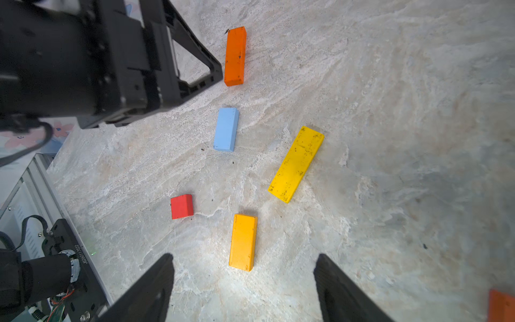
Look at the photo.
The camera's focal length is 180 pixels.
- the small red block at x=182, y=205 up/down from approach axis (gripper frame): 87 millimeters down
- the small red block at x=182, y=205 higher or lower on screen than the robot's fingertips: higher
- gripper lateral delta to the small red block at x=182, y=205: 96 millimeters left
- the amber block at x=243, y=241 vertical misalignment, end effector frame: 98 millimeters down
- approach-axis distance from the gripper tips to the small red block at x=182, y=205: 148 millimeters
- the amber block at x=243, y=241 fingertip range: 139 millimeters
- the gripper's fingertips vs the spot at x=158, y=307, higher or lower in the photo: higher
